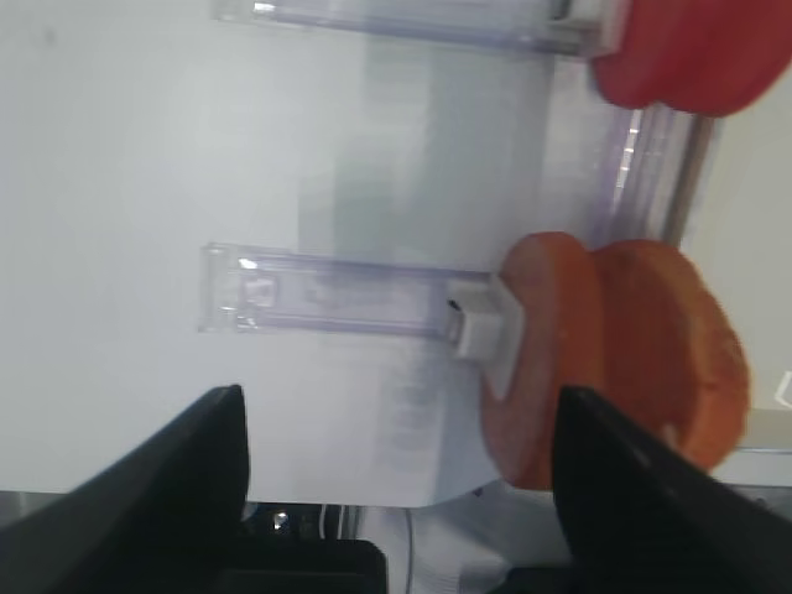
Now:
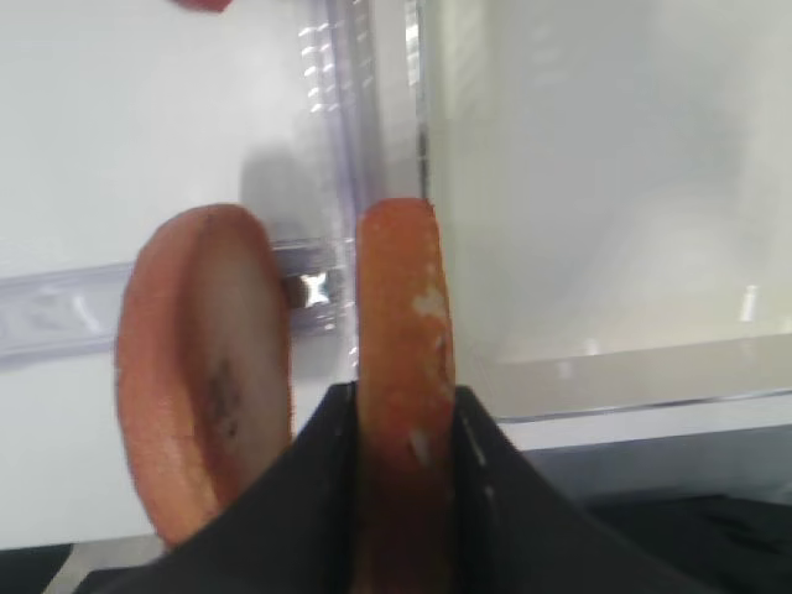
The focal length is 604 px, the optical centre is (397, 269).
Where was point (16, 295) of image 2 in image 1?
[304, 275]
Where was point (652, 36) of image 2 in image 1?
out of view
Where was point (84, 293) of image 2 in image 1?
[361, 285]
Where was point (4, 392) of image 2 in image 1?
[250, 356]
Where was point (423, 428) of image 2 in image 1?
moved
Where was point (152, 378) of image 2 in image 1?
[594, 342]
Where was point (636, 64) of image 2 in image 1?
out of view
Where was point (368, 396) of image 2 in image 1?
moved
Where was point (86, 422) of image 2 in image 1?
[309, 395]
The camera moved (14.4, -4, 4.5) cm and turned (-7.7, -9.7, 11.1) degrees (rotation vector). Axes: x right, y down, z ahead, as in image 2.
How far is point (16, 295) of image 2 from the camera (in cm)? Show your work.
In image 1: (304, 275)
Lens distortion: small
Corrected for the turn = (304, 275) rotated by (7.7, 9.7, -11.1) degrees = (401, 202)
Disparity in x = 401 - 16 = 385 px
Pixels from centre = 401 - 397 = 4 px
Depth = (focal length × move right - pixels from centre × move ahead) / disparity = (604 × 14.4 - 4 × 4.5) / 385 = (8697.6 - 18) / 385 = 8679.6 / 385 = 22.5 cm
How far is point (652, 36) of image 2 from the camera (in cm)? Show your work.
In image 1: out of view, so can't triangulate
Estimated depth ≈ 18.4 cm
